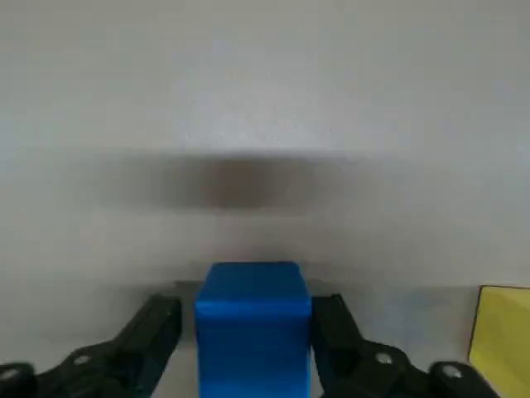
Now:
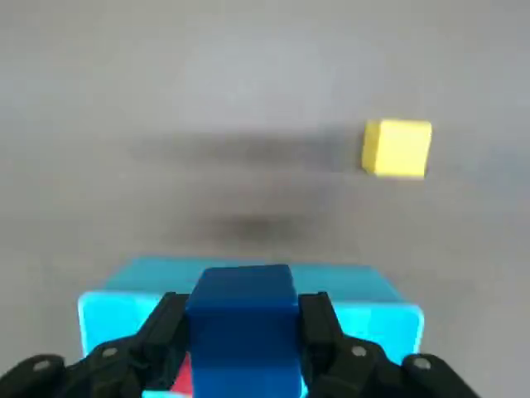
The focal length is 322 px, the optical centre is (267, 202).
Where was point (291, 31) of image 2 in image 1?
[350, 143]
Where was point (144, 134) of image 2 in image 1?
[67, 317]
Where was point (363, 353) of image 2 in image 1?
on the gripper
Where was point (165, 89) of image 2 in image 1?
[109, 238]
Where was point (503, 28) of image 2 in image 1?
out of view
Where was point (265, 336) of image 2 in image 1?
moved
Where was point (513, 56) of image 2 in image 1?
out of view
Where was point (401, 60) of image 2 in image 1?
out of view
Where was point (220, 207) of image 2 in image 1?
out of view
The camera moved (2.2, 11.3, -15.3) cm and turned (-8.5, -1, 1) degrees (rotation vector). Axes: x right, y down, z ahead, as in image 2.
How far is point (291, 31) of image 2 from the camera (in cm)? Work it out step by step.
In image 1: (350, 143)
Lens distortion: small
Corrected for the turn = (350, 143) rotated by (8.5, 1, -1) degrees = (358, 90)
Shift in x = 358 - 291 = 67 px
Pixels from centre = 358 - 267 = 91 px
Depth = (focal length · move right - pixels from centre · move ahead) / shift = (322 · 2.2 - 91 · (-15.3)) / 67 = (708.4 - (-1392.3)) / 67 = 2100.7 / 67 = 31.4 cm
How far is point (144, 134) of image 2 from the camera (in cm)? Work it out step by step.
In image 1: (67, 317)
Lens distortion: small
Corrected for the turn = (67, 317) rotated by (8.5, 1, -1) degrees = (84, 268)
Shift in y = 268 - 134 = 134 px
Pixels from centre = 268 - 202 = 66 px
Depth = (focal length · move down - pixels from centre · move ahead) / shift = (322 · 11.3 - 66 · (-15.3)) / 134 = (3638.6 - (-1009.8)) / 134 = 4648.4 / 134 = 34.7 cm
